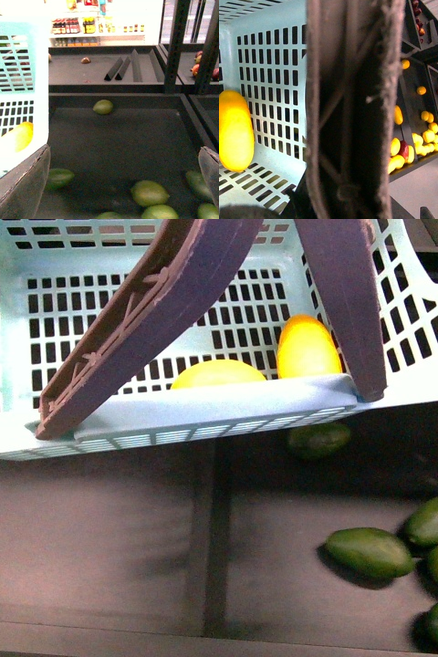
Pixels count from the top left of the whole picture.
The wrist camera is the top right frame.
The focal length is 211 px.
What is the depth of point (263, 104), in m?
0.306
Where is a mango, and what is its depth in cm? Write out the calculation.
Location: (233, 130)
Edge pixels: (234, 90), (234, 171)
Apparent span = 171 - 90 = 81 px
Real span ~ 11.3 cm
Distance = focal length * real span / apparent span = 211 * 11.3 / 81 = 29.4 cm
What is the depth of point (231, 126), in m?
0.274
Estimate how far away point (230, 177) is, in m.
0.284
